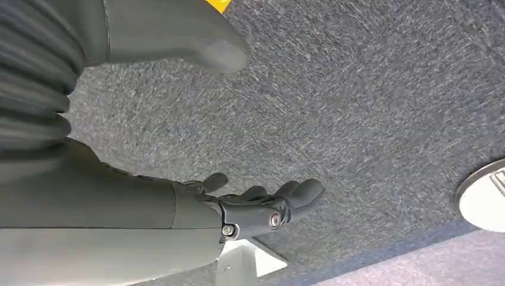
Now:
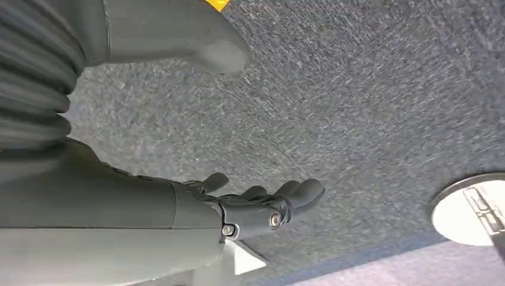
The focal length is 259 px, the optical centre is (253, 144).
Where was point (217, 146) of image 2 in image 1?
[230, 147]
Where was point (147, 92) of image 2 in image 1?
[157, 98]
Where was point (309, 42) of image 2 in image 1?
[317, 32]
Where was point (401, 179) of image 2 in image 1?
[423, 167]
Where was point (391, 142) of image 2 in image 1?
[409, 130]
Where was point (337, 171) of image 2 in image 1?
[355, 164]
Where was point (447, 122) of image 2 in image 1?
[468, 104]
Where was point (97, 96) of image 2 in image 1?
[109, 106]
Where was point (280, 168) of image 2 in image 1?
[296, 165]
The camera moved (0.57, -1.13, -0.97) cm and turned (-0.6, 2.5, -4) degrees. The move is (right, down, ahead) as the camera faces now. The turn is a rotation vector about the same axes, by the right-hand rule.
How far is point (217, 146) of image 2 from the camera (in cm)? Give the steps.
Same point in image 1: (230, 147)
Lens distortion: small
With the camera's turn undone = (230, 147) rotated by (0.6, -2.5, 4) degrees = (219, 142)
Shift in y = 142 - 146 = -4 px, too small to triangulate
Estimated depth ≈ 81.4 cm
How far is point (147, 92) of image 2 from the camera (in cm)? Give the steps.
Same point in image 1: (157, 98)
Lens distortion: small
With the camera's turn undone = (157, 98) rotated by (0.6, -2.5, 4) degrees = (147, 87)
Shift in y = 87 - 92 = -5 px, too small to triangulate
Estimated depth ≈ 74.3 cm
